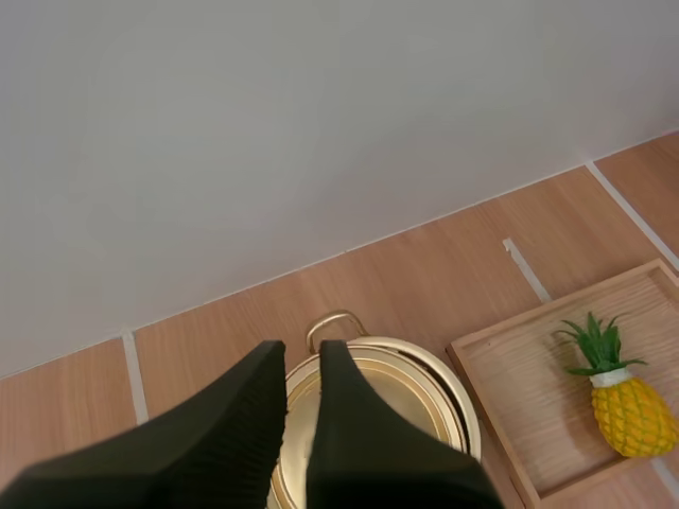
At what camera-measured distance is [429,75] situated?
0.291 meters

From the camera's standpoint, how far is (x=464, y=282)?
0.482 meters

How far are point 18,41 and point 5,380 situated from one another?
0.424 m

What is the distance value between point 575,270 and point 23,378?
63.4cm

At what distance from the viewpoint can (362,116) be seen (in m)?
0.303

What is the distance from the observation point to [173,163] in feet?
0.888

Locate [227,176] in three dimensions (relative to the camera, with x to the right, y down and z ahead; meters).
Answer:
(-0.088, -0.057, 0.304)

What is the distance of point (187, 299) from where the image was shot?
0.455 meters

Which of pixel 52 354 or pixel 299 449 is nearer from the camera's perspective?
pixel 299 449

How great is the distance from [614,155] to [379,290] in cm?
38.2

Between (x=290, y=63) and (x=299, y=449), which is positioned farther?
(x=299, y=449)

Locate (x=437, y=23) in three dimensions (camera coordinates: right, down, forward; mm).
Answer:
(56, -142, 253)

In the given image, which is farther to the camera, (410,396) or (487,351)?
(487,351)

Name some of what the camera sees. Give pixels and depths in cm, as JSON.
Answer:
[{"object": "golden pot", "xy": [419, 388], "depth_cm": 36.2}]

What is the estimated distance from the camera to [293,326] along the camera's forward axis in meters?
0.466

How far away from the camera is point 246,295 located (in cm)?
48.8

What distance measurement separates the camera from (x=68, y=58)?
18.9 centimetres

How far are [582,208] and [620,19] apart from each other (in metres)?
0.257
